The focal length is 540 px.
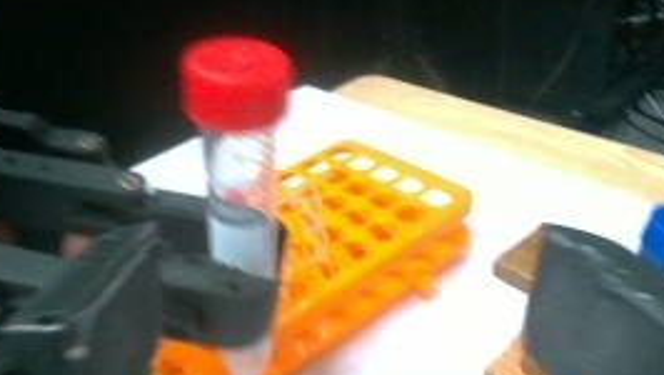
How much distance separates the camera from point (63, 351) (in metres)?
0.06

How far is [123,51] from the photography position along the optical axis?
3.459ft

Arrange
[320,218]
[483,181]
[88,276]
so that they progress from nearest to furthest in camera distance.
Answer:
[88,276]
[320,218]
[483,181]

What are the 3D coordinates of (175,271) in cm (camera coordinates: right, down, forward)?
(-3.7, 2.0, 12.6)

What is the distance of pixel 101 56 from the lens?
3.322ft

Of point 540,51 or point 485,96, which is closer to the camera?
point 540,51

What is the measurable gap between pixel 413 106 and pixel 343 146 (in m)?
0.21

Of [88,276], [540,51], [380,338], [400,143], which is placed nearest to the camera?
[88,276]

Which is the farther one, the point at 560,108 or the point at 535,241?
the point at 560,108

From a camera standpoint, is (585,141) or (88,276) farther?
(585,141)

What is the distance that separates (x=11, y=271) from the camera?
0.381 feet

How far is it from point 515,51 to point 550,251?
156.1cm

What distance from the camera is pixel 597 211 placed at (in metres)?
0.38

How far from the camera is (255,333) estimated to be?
13.3cm

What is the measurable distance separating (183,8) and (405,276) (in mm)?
1006

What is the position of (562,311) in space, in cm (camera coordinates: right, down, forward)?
(3.6, 1.9, 8.6)

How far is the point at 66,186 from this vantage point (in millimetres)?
148

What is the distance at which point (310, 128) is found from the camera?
0.54m

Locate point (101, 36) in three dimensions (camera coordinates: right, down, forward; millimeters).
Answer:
(-432, -282, 1004)

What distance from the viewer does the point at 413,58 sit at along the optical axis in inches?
63.49

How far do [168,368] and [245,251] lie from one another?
0.505 ft

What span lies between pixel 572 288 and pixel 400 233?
22.6 cm

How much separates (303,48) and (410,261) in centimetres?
125.2
